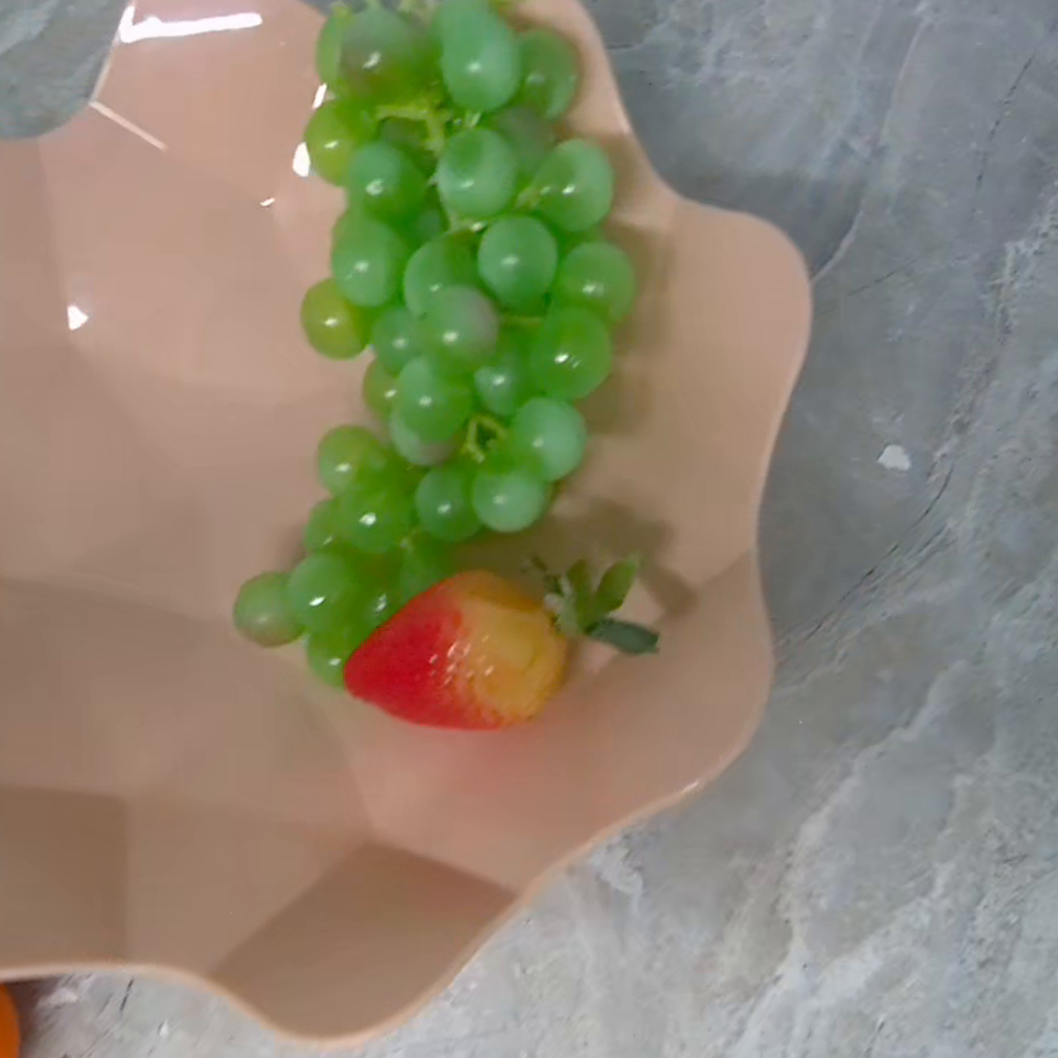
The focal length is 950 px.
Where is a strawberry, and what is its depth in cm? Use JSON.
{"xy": [457, 662], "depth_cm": 21.2}
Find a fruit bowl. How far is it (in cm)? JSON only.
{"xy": [156, 808], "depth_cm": 24.0}
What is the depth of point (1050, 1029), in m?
0.24
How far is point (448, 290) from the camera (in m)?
0.21
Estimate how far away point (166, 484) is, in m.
0.28
